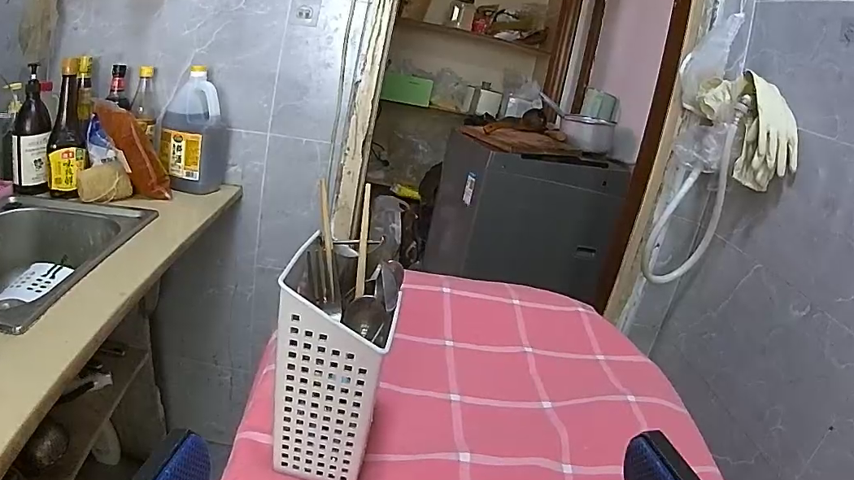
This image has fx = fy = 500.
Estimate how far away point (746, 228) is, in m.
0.90
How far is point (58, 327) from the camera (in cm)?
44.2
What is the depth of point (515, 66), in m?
2.14
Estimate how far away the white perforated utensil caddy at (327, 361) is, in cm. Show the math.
Physical span ≈ 7.0 cm
Opposite edges: (276, 348), (379, 374)
Apparent span = sqrt((379 - 276)^2 + (374 - 348)^2) = 106 px
Distance = focal length * physical span / apparent span = 500 * 7.0 / 106 = 33.0 cm
